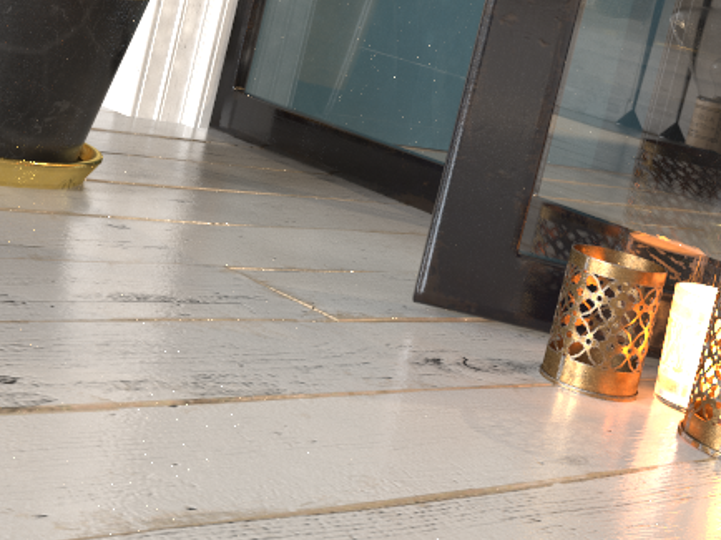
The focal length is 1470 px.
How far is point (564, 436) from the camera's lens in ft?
3.53

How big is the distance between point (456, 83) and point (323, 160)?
10.1 inches

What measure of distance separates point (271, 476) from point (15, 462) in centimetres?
15

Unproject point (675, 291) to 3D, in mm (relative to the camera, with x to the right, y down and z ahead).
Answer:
(262, 18, 1228)

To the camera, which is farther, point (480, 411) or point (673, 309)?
point (673, 309)

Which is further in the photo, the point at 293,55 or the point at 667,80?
the point at 293,55

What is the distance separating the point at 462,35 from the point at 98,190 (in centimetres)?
59

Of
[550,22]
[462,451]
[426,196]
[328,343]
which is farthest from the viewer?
[426,196]

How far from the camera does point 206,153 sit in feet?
6.58

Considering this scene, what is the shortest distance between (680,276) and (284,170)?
801 millimetres

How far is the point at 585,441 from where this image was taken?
1077mm

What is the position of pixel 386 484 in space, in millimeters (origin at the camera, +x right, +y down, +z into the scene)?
(16, 125, 892)

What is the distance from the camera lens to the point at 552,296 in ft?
4.39

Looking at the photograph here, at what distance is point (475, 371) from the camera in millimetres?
1197

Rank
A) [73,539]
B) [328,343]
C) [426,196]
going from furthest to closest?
[426,196] > [328,343] > [73,539]

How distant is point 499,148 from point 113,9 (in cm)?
43

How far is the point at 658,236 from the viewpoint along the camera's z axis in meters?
1.33

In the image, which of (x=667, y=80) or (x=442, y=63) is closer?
(x=667, y=80)

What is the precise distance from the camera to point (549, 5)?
1284 millimetres

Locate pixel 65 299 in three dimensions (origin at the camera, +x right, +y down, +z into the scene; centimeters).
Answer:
(-22, 2, 112)

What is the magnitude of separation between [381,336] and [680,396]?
0.82 feet

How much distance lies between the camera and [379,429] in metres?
0.99

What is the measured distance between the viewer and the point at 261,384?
3.35ft
